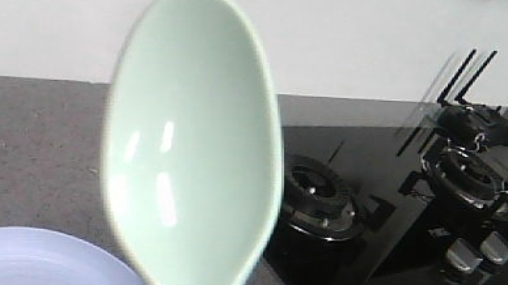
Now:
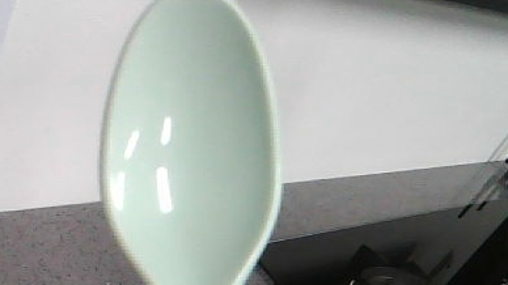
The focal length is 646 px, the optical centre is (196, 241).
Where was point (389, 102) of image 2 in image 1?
[305, 22]
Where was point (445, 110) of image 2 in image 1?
[365, 38]
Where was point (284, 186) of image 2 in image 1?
hidden
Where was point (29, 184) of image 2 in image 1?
out of view
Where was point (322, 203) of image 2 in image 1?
hidden
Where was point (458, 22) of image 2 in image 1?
out of view
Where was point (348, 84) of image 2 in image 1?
out of view
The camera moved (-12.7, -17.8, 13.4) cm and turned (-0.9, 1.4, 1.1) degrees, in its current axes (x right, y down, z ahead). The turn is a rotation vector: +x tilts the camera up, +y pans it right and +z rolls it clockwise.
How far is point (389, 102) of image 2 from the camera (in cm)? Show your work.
Same point in image 1: (305, 22)
Lens distortion: small
With the camera's turn undone = (305, 22) rotated by (0.9, -1.4, -1.1) degrees = (285, 10)
Parallax in x = 285 − 389 = -104 px
Pixels from centre = 285 − 196 = 89 px
Depth = (focal length × move right − pixels from centre × move ahead) / parallax = (646 × (-12.7) − 89 × 13.4) / (-104) = (-8204.2 − 1192.6) / (-104) = -9396.8 / (-104) = 90.4 cm
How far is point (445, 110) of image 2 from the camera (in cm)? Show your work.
Same point in image 1: (365, 38)
Lens distortion: small
With the camera's turn undone = (365, 38) rotated by (0.9, -1.4, -1.1) degrees = (345, 25)
Parallax in x = 345 − 445 = -100 px
Pixels from centre = 345 − 196 = 149 px
Depth = (focal length × move right − pixels from centre × move ahead) / parallax = (646 × (-12.7) − 149 × 13.4) / (-100) = (-8204.2 − 1996.6) / (-100) = -10200.8 / (-100) = 102.0 cm
